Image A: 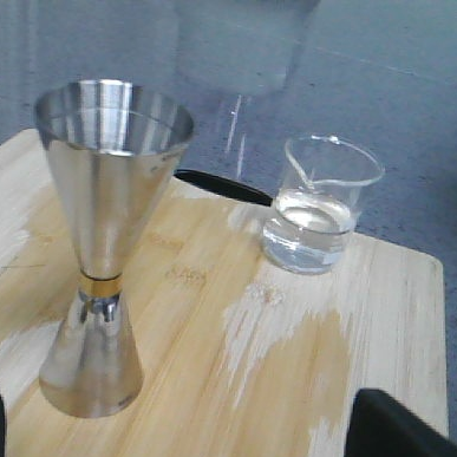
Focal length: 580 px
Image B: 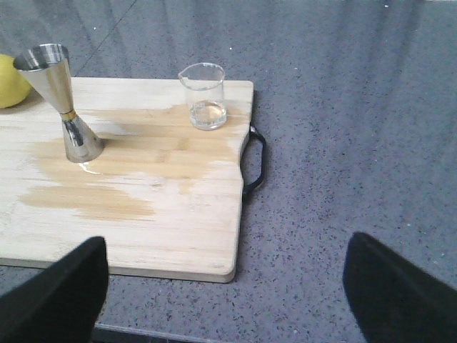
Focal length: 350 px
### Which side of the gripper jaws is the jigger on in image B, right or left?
Left.

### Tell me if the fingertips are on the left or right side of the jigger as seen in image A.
Right.

